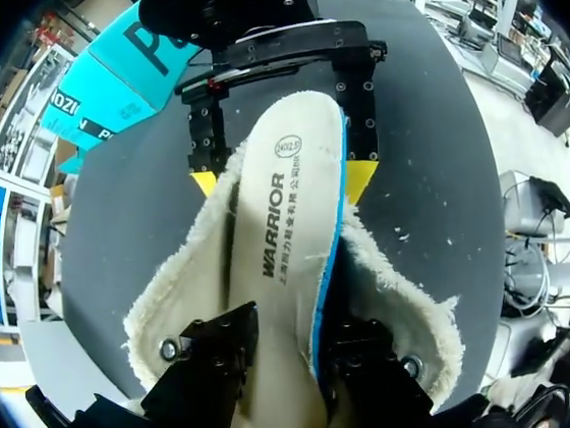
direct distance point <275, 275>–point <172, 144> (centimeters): 18.5
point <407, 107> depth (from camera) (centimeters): 15.5
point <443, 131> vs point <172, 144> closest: point <443, 131>
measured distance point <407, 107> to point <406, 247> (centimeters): 12.5
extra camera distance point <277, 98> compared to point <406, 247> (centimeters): 5.3
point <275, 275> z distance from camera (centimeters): 9.9
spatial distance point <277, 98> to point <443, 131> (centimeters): 15.6
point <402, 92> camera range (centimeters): 16.0
